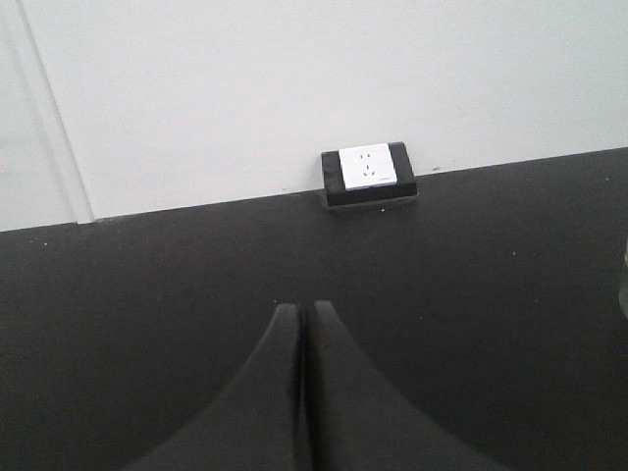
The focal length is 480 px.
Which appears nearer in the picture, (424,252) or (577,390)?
(577,390)

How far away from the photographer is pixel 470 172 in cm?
85.0

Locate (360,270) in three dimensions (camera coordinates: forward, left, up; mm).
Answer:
(601, -73, -71)

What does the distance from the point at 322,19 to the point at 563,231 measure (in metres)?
0.466

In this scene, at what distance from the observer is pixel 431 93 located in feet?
2.672

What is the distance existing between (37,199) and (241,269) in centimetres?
46.1

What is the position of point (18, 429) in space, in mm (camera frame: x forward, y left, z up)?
(429, 251, -191)

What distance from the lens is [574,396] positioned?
38.2 cm

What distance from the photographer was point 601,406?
1.214ft

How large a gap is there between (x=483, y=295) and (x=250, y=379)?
0.485 meters

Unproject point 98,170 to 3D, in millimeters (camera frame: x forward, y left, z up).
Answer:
(851, 356, 76)

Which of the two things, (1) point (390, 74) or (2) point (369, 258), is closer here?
(2) point (369, 258)

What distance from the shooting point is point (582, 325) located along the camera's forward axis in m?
0.456

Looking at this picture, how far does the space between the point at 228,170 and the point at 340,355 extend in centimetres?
79.2

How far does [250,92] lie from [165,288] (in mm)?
361

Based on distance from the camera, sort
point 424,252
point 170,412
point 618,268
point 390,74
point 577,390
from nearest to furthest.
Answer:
point 577,390 < point 170,412 < point 618,268 < point 424,252 < point 390,74

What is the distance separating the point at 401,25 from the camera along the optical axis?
2.516 ft

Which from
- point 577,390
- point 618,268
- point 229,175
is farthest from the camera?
point 229,175

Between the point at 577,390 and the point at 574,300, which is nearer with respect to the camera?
the point at 577,390

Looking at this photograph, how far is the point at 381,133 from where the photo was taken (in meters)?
0.842

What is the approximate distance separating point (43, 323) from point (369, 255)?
0.408m

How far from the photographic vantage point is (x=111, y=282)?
0.660 m

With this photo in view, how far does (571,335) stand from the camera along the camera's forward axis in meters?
0.446
